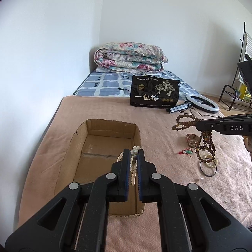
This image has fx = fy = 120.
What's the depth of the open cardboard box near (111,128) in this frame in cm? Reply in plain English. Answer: The depth of the open cardboard box near (111,128) is 37.0 cm.
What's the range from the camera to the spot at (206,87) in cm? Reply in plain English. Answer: The camera's distance to the spot at (206,87) comes out to 172.7 cm.
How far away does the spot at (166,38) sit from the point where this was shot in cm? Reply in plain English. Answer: Seen from the camera, the spot at (166,38) lies at a depth of 125.3 cm.
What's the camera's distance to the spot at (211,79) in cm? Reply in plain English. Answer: From the lens, the spot at (211,79) is about 161.6 cm away.
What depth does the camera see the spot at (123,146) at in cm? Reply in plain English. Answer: The spot at (123,146) sits 36.2 cm from the camera.
